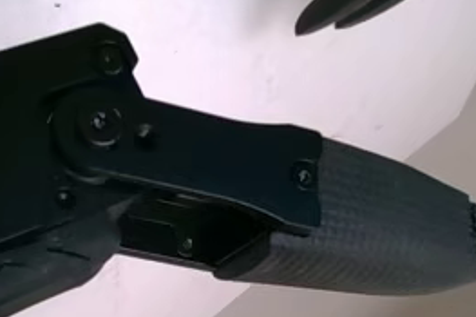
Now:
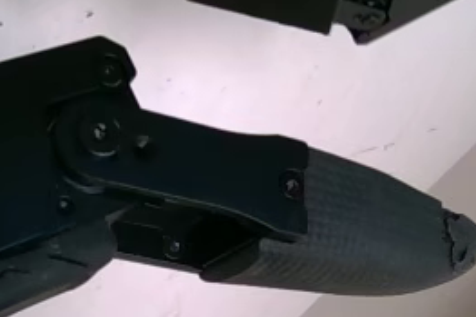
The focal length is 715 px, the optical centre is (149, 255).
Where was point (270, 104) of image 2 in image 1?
[221, 75]
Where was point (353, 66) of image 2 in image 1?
[305, 51]
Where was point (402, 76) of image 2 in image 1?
[352, 70]
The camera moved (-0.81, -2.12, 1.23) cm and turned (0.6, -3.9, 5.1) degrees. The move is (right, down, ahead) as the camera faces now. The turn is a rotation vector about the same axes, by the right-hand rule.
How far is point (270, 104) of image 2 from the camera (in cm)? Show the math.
Match in image 1: (221, 75)
Lens distortion: small
With the camera's turn undone = (221, 75) rotated by (-0.6, 3.9, -5.1) degrees = (254, 74)
Disparity in y = 74 − 104 = -30 px
Pixels from centre = 74 − 255 = -181 px
Depth = (focal length × move down − pixels from centre × move ahead) / disparity = (715 × (-2.12) − (-181) × 1.23) / (-30) = (-1515.8 − (-222.63)) / (-30) = -1293.17 / (-30) = 43.1 cm
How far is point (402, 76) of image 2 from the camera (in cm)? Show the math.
Match in image 1: (352, 70)
Lens distortion: small
With the camera's turn undone = (352, 70) rotated by (-0.6, 3.9, -5.1) degrees = (388, 54)
Disparity in y = 54 − 76 = -22 px
Pixels from centre = 54 − 255 = -201 px
Depth = (focal length × move down − pixels from centre × move ahead) / disparity = (715 × (-2.12) − (-201) × 1.23) / (-22) = (-1515.8 − (-247.23)) / (-22) = -1268.57 / (-22) = 57.7 cm
